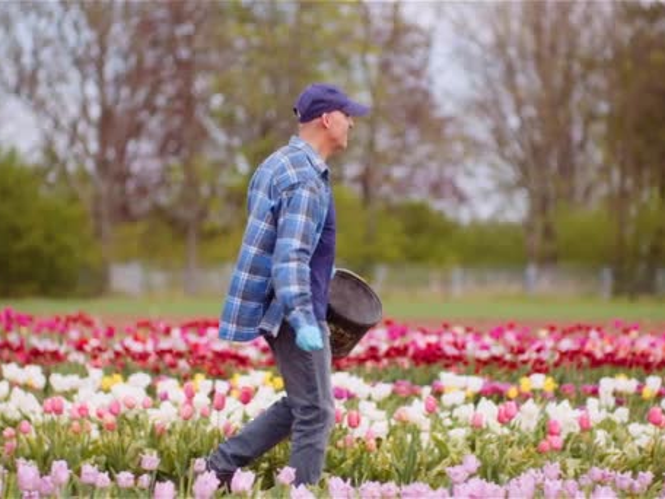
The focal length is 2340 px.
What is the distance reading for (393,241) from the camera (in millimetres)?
75123

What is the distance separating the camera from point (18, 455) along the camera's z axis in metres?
10.3

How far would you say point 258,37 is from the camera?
70.6 m

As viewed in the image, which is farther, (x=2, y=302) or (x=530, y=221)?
(x=530, y=221)

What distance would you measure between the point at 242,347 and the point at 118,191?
52.8 metres

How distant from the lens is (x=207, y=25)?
63879 millimetres

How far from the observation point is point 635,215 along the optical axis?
64677 mm

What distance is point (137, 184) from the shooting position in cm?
7113

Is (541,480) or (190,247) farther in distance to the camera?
(190,247)

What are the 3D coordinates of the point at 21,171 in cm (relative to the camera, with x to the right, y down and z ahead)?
(-735, -184, 5532)

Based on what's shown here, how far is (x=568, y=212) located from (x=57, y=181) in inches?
665

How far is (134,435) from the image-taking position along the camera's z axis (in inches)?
421

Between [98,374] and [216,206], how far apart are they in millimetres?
57399

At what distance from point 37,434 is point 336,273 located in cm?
164

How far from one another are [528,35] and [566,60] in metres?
1.96

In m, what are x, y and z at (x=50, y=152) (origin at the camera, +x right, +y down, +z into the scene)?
(-7.66, -2.63, 63.57)

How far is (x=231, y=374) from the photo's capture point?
16.1 m

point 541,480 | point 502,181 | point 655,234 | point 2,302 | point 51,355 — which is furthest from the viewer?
point 502,181

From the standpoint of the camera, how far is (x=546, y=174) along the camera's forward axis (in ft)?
236

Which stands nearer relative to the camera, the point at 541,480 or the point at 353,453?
the point at 541,480

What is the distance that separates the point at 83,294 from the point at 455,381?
46021 millimetres

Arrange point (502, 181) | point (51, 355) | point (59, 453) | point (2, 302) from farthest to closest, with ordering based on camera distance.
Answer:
point (502, 181)
point (2, 302)
point (51, 355)
point (59, 453)

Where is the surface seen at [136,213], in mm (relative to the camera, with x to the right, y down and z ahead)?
(-6298, -1147, 75195)
